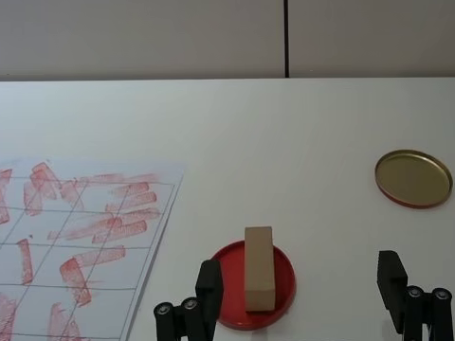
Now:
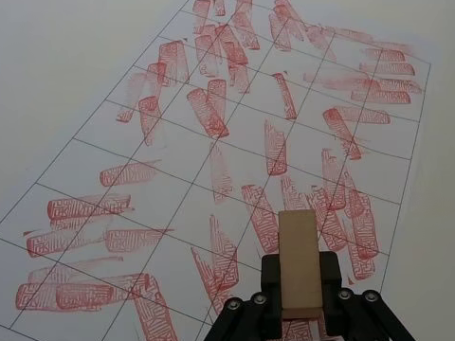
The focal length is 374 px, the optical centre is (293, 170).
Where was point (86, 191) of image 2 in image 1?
out of view
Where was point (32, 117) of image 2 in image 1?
out of view
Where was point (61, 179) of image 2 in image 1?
out of view
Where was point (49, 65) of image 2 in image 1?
out of view
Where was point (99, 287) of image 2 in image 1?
out of view
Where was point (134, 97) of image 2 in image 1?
out of view
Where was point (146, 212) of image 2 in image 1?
out of view
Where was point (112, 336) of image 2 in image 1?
out of view
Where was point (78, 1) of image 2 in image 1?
out of view
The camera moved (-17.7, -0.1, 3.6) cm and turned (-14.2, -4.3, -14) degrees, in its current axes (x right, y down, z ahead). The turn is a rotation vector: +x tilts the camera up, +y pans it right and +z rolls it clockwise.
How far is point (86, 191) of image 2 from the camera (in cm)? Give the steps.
In image 1: out of view, so can't triangulate
Estimated depth ~ 21.1 cm
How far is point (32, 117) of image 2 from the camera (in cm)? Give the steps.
In image 1: out of view, so can't triangulate
Estimated depth ~ 22.6 cm
